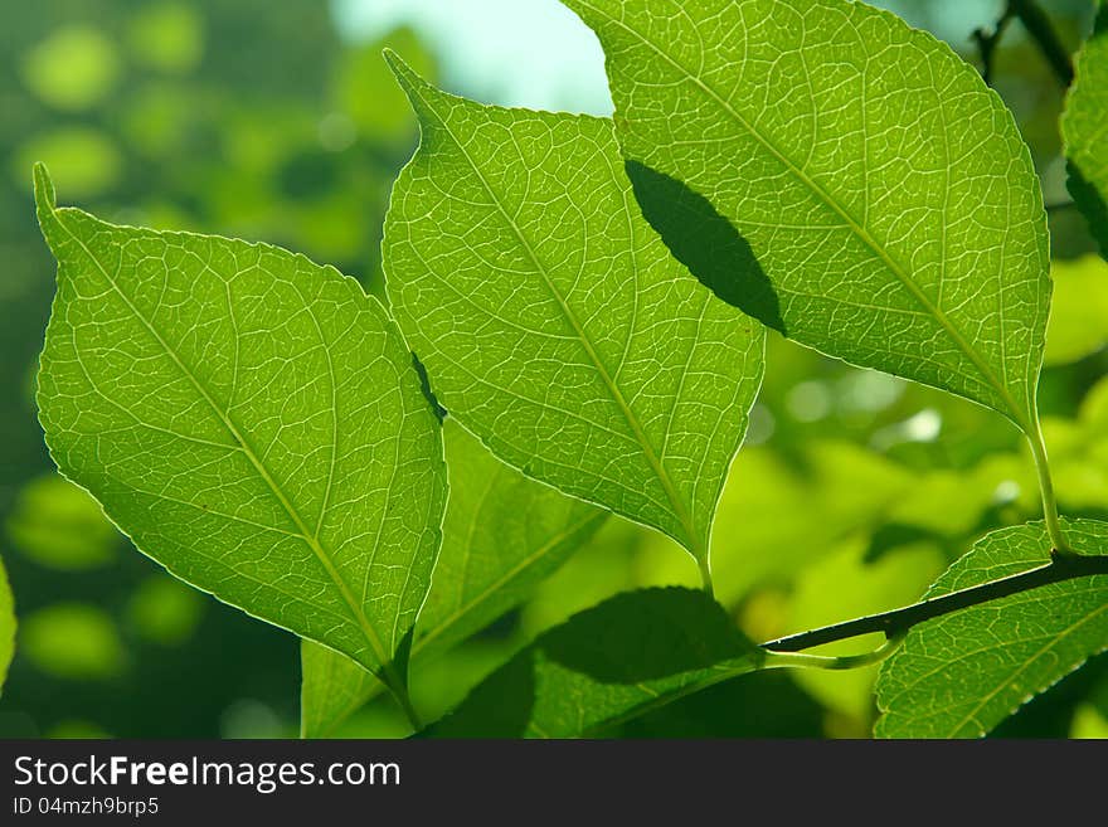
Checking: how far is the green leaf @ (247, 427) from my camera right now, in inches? It's about 7.7 inches away.
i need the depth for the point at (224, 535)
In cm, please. About 20.0 centimetres from the camera.
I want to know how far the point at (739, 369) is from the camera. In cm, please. The depth is 20.4 centimetres.
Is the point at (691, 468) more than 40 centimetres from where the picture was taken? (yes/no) No.
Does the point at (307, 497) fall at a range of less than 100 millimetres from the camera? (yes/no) No.
